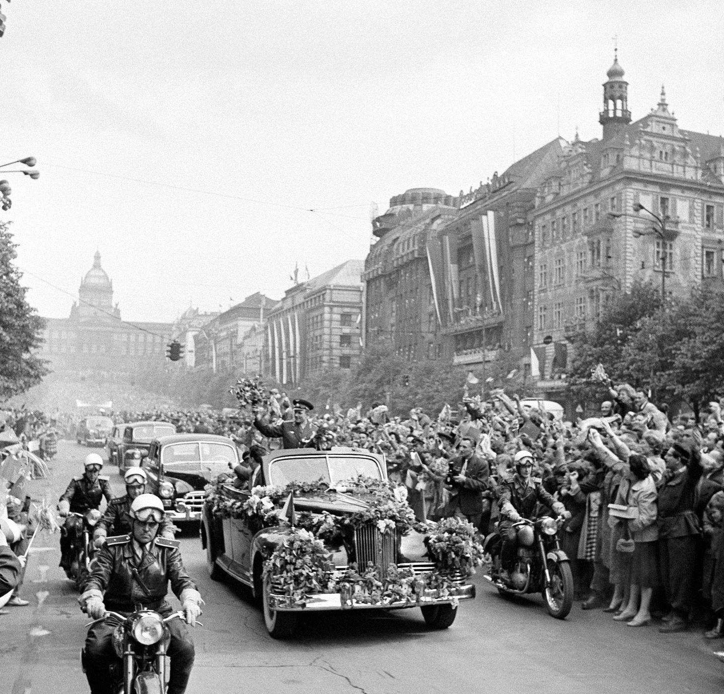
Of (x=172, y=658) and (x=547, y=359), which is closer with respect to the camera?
(x=172, y=658)

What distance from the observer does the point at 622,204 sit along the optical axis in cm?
6118

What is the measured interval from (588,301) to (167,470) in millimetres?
48259

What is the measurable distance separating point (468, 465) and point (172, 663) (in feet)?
31.4

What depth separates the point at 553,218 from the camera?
7020 cm

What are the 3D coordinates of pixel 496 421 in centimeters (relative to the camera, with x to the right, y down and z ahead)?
(252, 140, 1925)

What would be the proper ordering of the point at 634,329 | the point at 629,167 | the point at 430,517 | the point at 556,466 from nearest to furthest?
1. the point at 556,466
2. the point at 430,517
3. the point at 634,329
4. the point at 629,167

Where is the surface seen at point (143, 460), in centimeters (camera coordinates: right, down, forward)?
(-445, 230, 2097)

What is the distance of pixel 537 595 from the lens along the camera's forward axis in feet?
40.7

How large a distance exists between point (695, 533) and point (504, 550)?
2392mm

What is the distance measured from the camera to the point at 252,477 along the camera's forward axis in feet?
39.3

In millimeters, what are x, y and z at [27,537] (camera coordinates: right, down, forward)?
(-3662, 2090, 11276)

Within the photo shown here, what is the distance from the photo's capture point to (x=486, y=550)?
40.5 ft

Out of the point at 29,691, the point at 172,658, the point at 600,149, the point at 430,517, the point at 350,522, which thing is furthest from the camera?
the point at 600,149

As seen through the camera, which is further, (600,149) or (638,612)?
(600,149)

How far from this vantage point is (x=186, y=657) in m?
6.01

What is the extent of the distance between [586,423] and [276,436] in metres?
4.49

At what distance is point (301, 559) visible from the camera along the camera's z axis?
9.45 meters

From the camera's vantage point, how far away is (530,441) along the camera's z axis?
615 inches

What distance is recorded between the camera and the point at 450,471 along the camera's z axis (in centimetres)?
1581

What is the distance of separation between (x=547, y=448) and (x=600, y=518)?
2967 millimetres

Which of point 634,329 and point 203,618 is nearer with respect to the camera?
point 203,618

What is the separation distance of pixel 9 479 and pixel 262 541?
2.67 m
